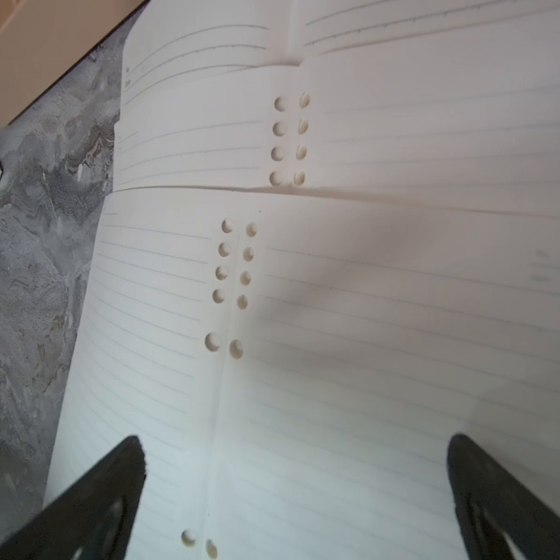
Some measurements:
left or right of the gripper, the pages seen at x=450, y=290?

right

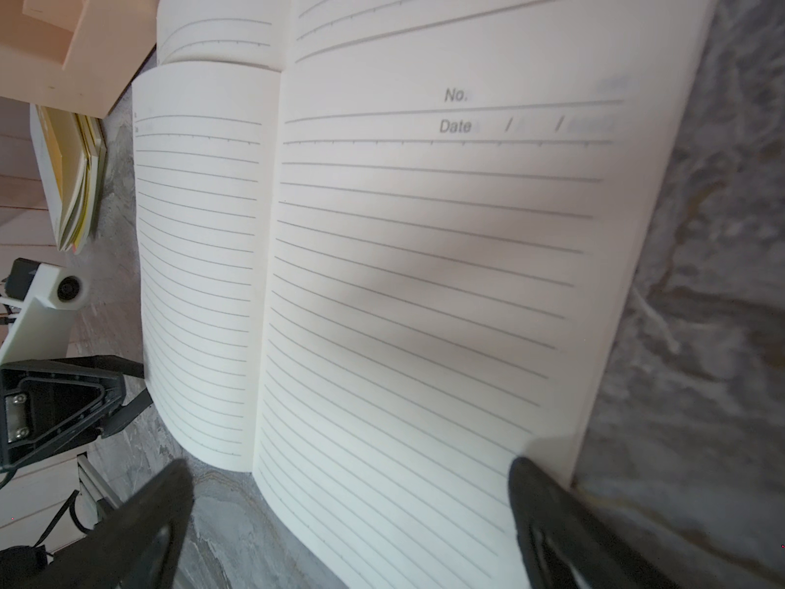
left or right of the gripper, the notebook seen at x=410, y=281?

right

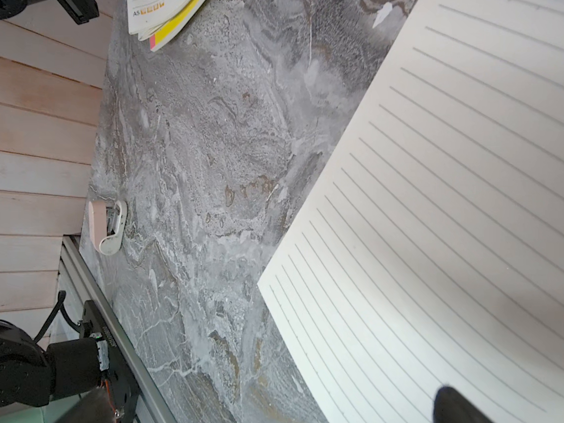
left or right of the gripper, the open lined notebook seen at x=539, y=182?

right

